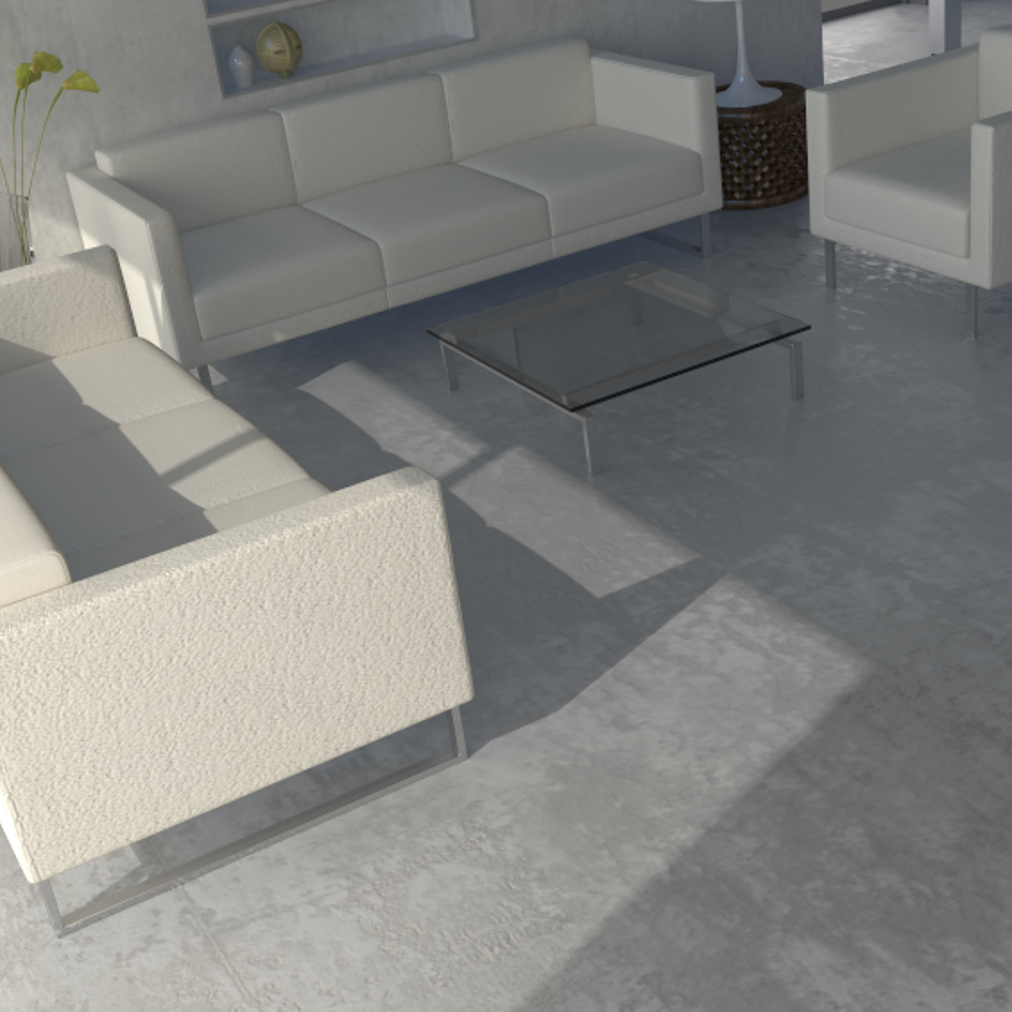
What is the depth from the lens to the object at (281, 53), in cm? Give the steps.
Edges: (280, 21), (280, 77)
True size across the line of sight ≈ 18.3 cm
Size in pixels = 77 − 21 = 56 px
Focal length ≈ 1590 px
Depth = focal length × true size ÷ size in pixels = 1590 × 18.3 ÷ 56 = 519.6 cm
